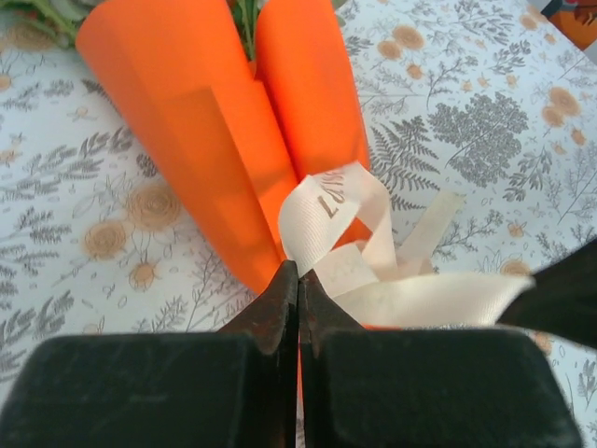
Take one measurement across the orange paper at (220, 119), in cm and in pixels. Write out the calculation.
True span ~ 16.1 cm
Edges: (156, 164), (341, 37)
Apparent span = sqrt((341 - 156)**2 + (164 - 37)**2) = 224 px
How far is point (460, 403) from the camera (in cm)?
3.0
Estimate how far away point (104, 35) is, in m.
0.250
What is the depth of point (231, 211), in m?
0.230
